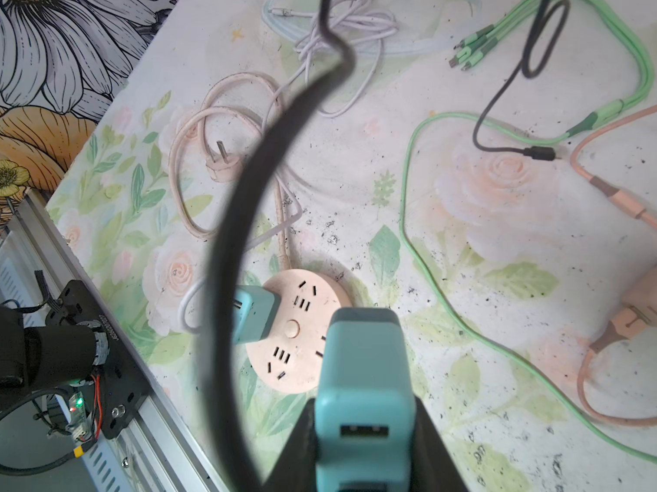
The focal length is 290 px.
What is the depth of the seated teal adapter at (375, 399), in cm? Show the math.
True size ≈ 2.5 cm
Edges: (315, 399), (415, 399)
Size in pixels = 415 - 315 = 100 px
Distance from the camera = focal length * true size / size in pixels = 290 * 2.5 / 100 = 7.2 cm
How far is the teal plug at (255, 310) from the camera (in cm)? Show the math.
True size ≈ 4.4 cm
Edges: (254, 341), (257, 286)
Size in pixels = sqrt((257 - 254)^2 + (341 - 286)^2) = 55 px
Distance from the camera = focal length * true size / size in pixels = 290 * 4.4 / 55 = 23.2 cm
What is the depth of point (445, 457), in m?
0.064
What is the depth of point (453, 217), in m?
0.261
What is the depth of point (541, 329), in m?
0.225
